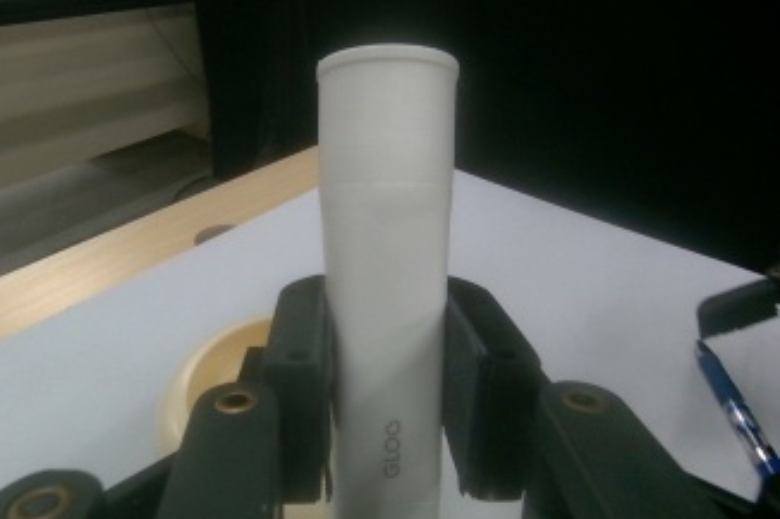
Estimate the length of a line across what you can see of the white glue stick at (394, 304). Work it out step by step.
True size ~ 2.0 cm
Endpoints: (328, 304), (443, 304)
Apparent size = 443 - 328 = 115 px
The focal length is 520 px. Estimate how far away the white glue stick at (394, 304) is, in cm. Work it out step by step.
Depth = focal length * true size / apparent size = 520 * 2.0 / 115 = 9.0 cm
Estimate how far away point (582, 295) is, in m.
0.399
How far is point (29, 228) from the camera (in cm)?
165.7
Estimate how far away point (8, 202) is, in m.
1.772
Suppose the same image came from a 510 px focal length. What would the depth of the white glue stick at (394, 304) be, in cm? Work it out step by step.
Depth = focal length * true size / apparent size = 510 * 2.0 / 115 = 8.9 cm
